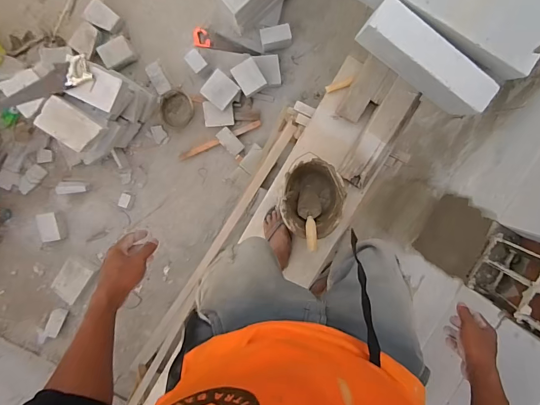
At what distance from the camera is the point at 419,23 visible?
3.200 feet

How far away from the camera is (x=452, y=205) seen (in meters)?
1.28

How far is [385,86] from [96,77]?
1.70m

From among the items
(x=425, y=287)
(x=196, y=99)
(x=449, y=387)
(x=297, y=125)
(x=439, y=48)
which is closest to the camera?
(x=449, y=387)

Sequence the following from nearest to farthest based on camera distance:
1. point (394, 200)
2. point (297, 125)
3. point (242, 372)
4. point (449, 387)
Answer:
1. point (242, 372)
2. point (449, 387)
3. point (297, 125)
4. point (394, 200)

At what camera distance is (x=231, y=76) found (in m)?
2.63

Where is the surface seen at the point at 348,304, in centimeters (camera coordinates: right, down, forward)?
(14.6, 18.7, 64.5)

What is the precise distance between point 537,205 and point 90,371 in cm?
106.1

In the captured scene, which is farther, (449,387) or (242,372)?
(449,387)

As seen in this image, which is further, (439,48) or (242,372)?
(439,48)

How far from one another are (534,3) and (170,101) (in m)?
2.26

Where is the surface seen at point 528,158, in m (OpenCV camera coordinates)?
(0.795, -0.135, 1.019)

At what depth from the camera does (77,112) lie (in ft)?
7.24

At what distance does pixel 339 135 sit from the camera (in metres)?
1.29

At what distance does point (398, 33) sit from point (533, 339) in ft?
2.80

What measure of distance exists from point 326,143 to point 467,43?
0.55m

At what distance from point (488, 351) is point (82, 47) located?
2.84 m

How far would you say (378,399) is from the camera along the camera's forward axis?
0.31m

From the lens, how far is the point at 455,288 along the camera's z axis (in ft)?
3.46

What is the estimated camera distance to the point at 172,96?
2.63m

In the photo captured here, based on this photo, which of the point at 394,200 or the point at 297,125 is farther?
the point at 394,200

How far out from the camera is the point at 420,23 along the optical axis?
3.197 ft

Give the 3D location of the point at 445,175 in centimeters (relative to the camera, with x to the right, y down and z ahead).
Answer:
(75.8, -11.8, 146.7)
